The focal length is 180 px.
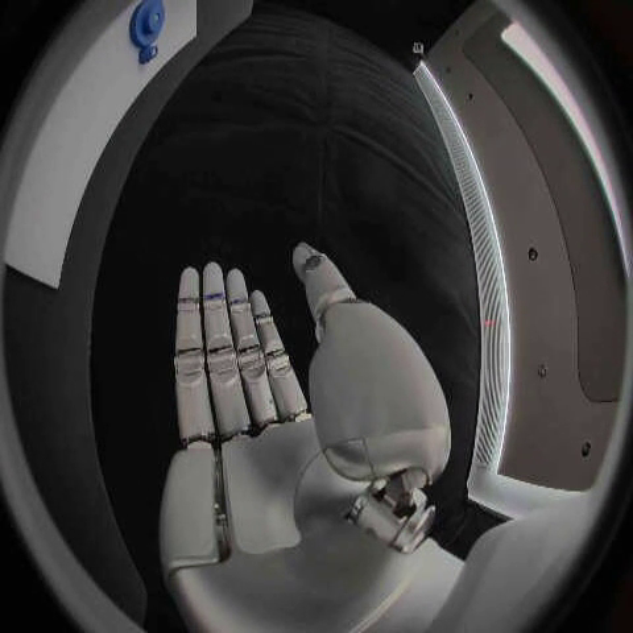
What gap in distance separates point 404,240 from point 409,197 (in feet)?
0.689

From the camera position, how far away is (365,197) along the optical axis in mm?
610

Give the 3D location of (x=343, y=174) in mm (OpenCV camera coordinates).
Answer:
(122, -434, 592)

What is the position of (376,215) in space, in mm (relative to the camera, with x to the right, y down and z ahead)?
(249, -311, 616)

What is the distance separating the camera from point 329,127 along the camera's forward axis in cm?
59.5

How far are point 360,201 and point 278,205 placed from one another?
308 mm

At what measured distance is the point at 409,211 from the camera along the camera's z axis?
666 mm

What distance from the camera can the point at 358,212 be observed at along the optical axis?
595 mm

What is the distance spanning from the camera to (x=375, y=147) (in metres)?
0.652

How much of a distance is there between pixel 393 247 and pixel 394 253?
22 mm

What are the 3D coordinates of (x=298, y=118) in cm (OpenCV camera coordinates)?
(-5.3, -65.6, 55.9)

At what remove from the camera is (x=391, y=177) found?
657mm

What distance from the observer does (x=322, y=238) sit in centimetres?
55.1

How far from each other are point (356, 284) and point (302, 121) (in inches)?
22.94

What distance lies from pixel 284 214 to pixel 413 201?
0.606 m

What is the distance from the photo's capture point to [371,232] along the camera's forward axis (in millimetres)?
603

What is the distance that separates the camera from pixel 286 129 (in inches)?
21.29

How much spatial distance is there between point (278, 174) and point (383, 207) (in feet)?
1.346
